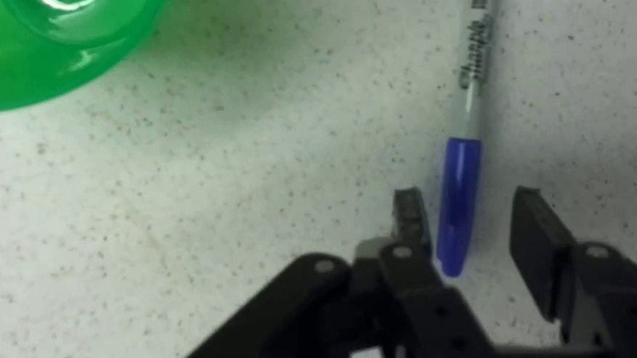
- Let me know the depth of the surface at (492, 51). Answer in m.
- 0.191 metres
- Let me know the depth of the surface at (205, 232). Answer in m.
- 0.192 metres
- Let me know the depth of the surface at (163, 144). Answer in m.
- 0.184 metres
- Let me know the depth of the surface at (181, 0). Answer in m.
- 0.176 metres
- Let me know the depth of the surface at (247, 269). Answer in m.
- 0.197 metres
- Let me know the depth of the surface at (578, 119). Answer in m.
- 0.200 metres
